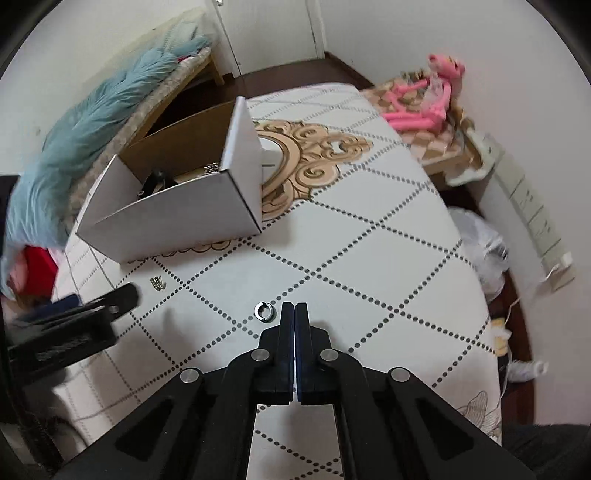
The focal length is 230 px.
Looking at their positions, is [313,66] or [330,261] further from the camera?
[313,66]

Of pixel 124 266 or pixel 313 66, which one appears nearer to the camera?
pixel 124 266

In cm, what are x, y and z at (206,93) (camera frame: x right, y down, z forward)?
(-81.7, -147.3, 164.9)

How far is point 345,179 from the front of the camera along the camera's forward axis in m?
0.20

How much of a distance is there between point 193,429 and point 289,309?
7.6 cm

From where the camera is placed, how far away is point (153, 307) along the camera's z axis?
17.0 centimetres

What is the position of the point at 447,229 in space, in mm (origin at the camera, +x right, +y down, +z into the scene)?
(123, -17, 153)

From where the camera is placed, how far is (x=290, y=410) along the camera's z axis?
11.7 cm

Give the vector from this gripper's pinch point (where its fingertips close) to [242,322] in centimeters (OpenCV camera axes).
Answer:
(-3.7, 1.4, 2.2)

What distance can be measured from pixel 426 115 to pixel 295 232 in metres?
0.66

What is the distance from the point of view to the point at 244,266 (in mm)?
172

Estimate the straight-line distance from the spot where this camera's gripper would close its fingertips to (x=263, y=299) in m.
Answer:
0.04

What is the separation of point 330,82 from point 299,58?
2.704ft

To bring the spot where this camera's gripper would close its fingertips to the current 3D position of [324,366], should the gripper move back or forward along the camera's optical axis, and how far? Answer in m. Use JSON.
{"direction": "back", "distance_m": 0.057}

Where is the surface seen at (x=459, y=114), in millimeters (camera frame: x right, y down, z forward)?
(495, -407, 451)

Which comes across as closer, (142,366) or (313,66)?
(142,366)

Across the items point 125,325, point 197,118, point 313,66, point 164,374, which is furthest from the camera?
point 313,66

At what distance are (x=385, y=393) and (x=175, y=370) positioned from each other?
0.497 ft

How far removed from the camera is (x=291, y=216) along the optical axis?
0.19 meters

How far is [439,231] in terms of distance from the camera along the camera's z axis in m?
0.15

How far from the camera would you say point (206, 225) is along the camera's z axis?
0.17m

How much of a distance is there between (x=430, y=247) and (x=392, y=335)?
7.3 cm

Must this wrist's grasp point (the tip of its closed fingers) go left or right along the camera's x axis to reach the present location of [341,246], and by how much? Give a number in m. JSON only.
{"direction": "right", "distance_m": 0.034}

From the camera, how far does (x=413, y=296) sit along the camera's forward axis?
13.6 centimetres

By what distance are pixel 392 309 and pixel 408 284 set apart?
0.071 feet

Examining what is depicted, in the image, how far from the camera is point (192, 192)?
13.3cm

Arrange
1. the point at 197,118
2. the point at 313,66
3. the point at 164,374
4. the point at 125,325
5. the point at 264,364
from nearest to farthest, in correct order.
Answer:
the point at 264,364 < the point at 164,374 < the point at 125,325 < the point at 197,118 < the point at 313,66
